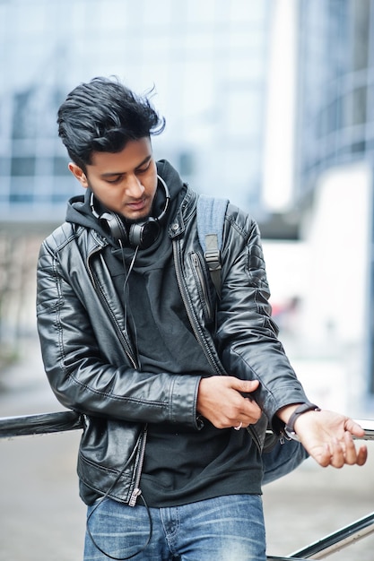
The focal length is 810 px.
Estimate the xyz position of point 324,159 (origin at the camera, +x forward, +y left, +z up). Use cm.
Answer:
(2383, -405, 356)

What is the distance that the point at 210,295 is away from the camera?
228 cm

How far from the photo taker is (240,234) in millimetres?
2330

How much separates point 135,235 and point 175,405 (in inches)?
19.2

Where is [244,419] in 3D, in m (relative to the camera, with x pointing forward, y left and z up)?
(2.11, -0.15, -0.36)

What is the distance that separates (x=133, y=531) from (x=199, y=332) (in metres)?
0.58

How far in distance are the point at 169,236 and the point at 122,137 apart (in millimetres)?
307

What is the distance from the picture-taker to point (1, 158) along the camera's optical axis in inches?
1380

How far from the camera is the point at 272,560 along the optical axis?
2.36m

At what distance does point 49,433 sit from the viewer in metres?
2.38

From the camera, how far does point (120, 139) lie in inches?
89.0

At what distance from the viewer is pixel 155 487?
2.21m

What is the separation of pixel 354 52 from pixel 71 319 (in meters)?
21.0

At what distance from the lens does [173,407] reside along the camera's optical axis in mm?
2146

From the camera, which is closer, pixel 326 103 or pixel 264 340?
pixel 264 340

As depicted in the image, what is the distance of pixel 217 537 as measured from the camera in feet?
7.11

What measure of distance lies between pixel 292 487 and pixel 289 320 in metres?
22.2

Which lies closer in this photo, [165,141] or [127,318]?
[127,318]

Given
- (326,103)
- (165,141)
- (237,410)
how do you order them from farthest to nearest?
(165,141), (326,103), (237,410)

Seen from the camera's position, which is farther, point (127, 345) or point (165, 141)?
point (165, 141)

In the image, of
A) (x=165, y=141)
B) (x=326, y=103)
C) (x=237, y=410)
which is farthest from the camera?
(x=165, y=141)

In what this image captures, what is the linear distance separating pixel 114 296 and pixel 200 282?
252 mm

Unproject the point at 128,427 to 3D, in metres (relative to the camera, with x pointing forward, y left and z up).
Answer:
(2.26, 0.16, -0.41)
